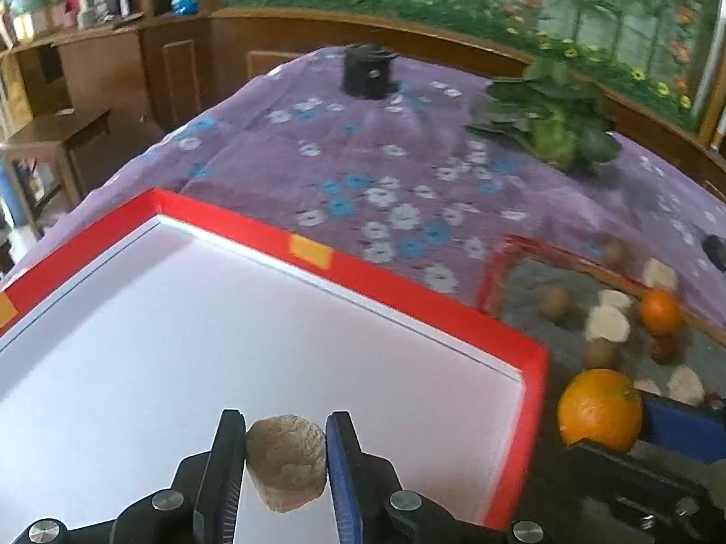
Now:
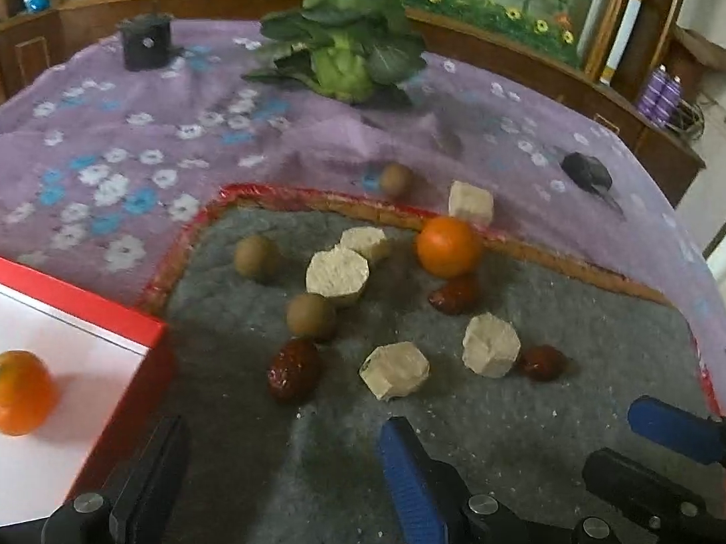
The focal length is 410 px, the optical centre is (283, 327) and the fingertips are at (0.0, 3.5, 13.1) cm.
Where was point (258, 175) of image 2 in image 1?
[527, 231]
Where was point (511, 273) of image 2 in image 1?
[688, 337]
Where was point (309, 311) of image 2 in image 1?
[602, 351]
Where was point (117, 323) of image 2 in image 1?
[494, 343]
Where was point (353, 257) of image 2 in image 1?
[616, 313]
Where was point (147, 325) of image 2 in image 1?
[529, 348]
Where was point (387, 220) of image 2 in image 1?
[618, 285]
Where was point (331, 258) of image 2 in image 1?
[603, 312]
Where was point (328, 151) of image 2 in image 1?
[569, 219]
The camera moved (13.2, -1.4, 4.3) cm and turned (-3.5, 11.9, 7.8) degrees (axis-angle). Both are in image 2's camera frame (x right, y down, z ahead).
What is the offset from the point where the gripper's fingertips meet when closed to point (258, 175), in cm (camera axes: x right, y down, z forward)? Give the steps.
In image 1: (527, 231)
Lens distortion: too large to triangulate
Depth by eye ≈ 25.3 cm
Right of the camera ≈ -1.6 cm
Down from the camera ≈ -9.9 cm
From the fingertips = (right, down, depth) - fingertips = (-1.6, -9.9, 25.3) - (0.0, 3.5, 13.1) = (-1.6, -13.4, 12.2) cm
Between the fingers? no
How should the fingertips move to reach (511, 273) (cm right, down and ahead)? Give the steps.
In image 1: (688, 337)
Lens distortion: too large to triangulate
Depth by eye ≈ 22.4 cm
Right of the camera ≈ 14.1 cm
Down from the camera ≈ -3.3 cm
From the fingertips = (right, down, depth) - fingertips = (14.1, -3.3, 22.4) - (0.0, 3.5, 13.1) = (14.1, -6.8, 9.3) cm
Between the fingers? no
